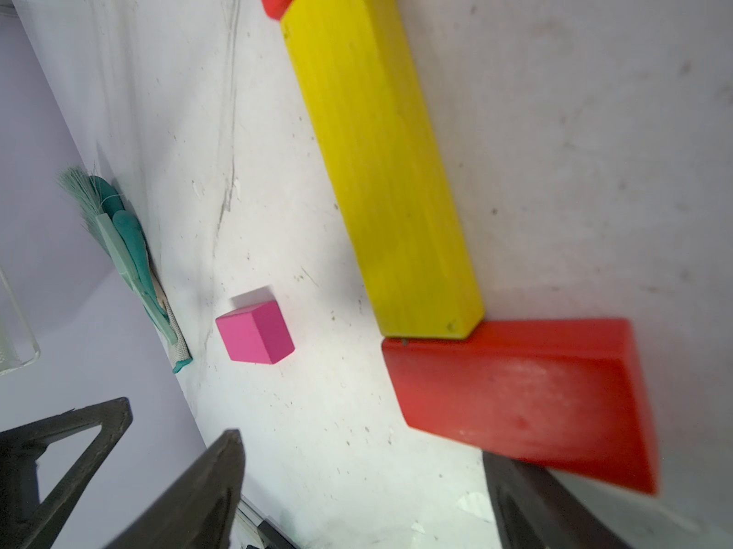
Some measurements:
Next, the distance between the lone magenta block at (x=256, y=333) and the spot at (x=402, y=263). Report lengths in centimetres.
It comes to 10.5 centimeters.

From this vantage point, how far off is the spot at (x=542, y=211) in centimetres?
6.9 centimeters from the camera.

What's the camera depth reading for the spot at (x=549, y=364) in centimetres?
Roughly 6.6 centimeters.

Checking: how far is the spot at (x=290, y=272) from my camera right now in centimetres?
Close to 14.7 centimeters.

